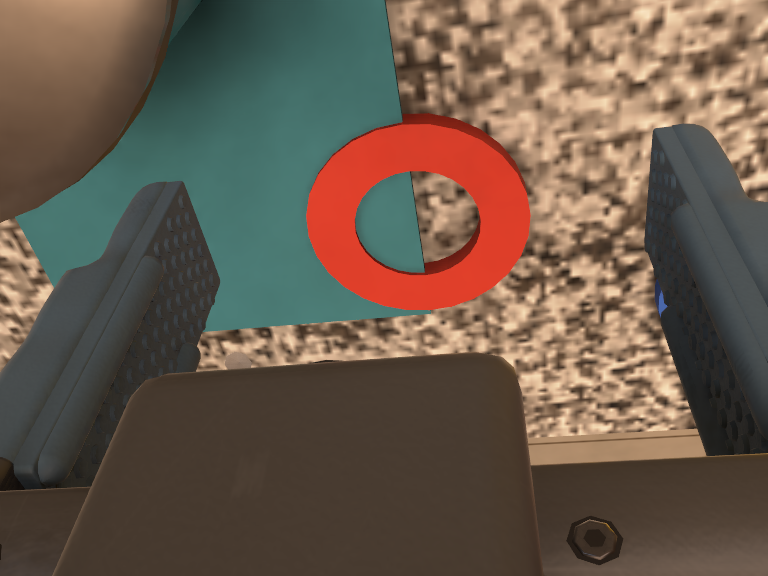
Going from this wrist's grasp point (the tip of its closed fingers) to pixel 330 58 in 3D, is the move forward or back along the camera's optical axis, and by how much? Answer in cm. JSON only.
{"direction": "forward", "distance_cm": 10.5}

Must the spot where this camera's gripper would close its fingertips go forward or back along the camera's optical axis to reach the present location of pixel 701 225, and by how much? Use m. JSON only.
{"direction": "back", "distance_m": 0.042}

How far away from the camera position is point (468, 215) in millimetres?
310

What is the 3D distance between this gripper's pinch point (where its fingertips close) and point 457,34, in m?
0.129

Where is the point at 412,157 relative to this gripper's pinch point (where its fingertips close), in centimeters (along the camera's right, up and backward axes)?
(0.4, 3.4, -12.6)

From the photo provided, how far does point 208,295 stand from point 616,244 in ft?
0.676

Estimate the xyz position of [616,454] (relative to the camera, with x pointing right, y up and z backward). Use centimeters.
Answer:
(50.7, -36.3, -160.5)

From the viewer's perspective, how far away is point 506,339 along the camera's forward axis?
353 mm

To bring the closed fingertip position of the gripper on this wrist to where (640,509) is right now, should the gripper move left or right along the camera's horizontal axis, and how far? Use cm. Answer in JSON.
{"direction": "right", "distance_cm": 1.7}

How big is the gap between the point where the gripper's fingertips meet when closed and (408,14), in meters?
0.128

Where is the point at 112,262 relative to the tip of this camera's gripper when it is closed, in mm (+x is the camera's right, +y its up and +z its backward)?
(-56, -12, 25)

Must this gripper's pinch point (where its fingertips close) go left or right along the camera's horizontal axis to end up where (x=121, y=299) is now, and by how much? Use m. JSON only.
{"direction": "left", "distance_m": 0.051}

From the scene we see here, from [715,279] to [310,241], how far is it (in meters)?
0.223

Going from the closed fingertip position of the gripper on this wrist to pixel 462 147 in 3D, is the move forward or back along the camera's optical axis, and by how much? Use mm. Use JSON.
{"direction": "forward", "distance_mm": 122}

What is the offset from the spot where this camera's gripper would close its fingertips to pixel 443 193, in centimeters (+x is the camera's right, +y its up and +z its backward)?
(1.8, 2.3, -14.6)

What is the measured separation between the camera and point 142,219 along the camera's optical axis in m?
0.143

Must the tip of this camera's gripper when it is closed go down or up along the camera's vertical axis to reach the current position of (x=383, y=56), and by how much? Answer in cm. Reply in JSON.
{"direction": "up", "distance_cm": 6.6}

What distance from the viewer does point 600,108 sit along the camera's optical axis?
0.907 feet

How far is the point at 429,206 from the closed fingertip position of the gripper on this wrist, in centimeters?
15.2

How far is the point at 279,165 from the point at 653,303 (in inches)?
7.01
